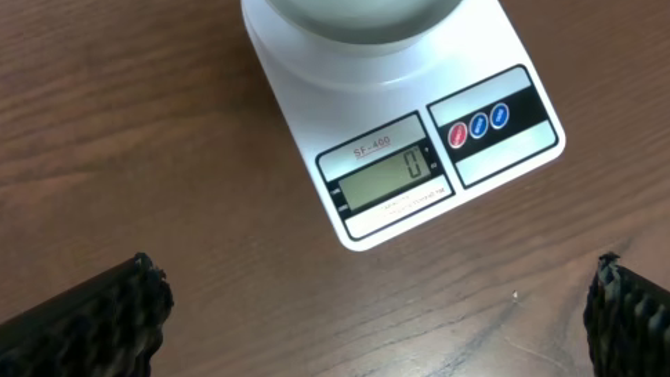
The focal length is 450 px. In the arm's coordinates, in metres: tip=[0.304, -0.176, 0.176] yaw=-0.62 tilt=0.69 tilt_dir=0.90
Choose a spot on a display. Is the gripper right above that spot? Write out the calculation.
Display: at (402, 170)
Going straight down, the gripper lands at: (365, 256)
Offset right in the image ≈ 0.021 m
Offset up in the image ≈ 0.050 m
Image right, in the arm's axes = (cos(yaw), sin(yaw)) = (cos(-0.62), sin(-0.62)) = (0.814, -0.581)
Image up, in the arm's axes = (-sin(yaw), cos(yaw)) = (0.581, 0.814)
Move = offset right · image right + offset up · image up = 0.021 · (0.814, -0.581) + 0.050 · (0.581, 0.814) = (0.046, 0.028) m
Goal = tip + move = (0.304, -0.176) + (0.046, 0.028) = (0.350, -0.148) m
Distance to move = √(0.046² + 0.028²) = 0.054 m
Lined up (within 0.02 m)? 0.054 ≥ 0.02, so no
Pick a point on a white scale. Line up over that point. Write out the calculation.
White scale: at (424, 123)
Going straight down, the gripper lands at: (365, 256)
Offset right in the image ≈ 0.034 m
Offset up in the image ≈ 0.077 m
Image right, in the arm's axes = (cos(yaw), sin(yaw)) = (cos(-0.62), sin(-0.62)) = (0.814, -0.581)
Image up, in the arm's axes = (-sin(yaw), cos(yaw)) = (0.581, 0.814)
Move = offset right · image right + offset up · image up = 0.034 · (0.814, -0.581) + 0.077 · (0.581, 0.814) = (0.072, 0.043) m
Goal = tip + move = (0.304, -0.176) + (0.072, 0.043) = (0.376, -0.133) m
Distance to move = √(0.072² + 0.043²) = 0.084 m
Already lined up (within 0.02 m)? 0.084 ≥ 0.02, so no
